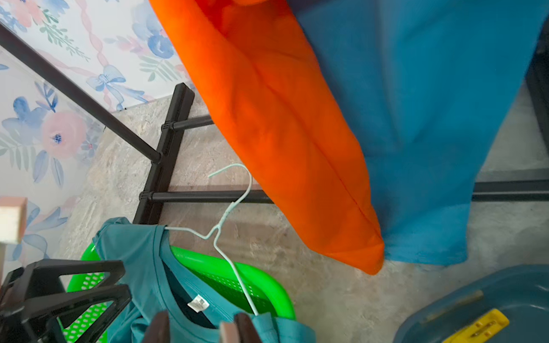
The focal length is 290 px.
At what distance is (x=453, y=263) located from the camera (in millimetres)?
354

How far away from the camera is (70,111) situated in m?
0.731

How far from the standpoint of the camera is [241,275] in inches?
12.44

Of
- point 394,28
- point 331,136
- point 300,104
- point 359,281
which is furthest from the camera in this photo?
point 359,281

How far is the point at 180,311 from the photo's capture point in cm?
33.8

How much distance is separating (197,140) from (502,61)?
0.500 m

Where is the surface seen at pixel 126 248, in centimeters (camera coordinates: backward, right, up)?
(-38.1, -21.7, -10.6)

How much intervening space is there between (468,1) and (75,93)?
0.459 metres

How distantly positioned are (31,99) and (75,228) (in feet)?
1.153

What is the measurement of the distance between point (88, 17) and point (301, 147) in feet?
2.080

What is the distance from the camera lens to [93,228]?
1.938ft

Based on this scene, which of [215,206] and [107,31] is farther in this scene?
[107,31]

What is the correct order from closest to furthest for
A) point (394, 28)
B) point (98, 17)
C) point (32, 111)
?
point (394, 28), point (98, 17), point (32, 111)

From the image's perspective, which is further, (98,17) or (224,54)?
(98,17)

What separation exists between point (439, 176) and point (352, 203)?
74mm

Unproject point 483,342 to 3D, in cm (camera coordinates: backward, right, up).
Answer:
(-31.5, 18.3, -14.5)

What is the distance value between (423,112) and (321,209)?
85mm

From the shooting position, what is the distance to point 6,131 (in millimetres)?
574

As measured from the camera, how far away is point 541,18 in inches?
5.91

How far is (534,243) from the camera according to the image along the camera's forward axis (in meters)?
0.345

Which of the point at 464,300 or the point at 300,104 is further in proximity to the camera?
the point at 464,300

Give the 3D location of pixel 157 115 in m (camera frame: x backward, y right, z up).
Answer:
(-0.687, -0.303, 0.135)

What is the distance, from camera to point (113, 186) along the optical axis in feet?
2.076
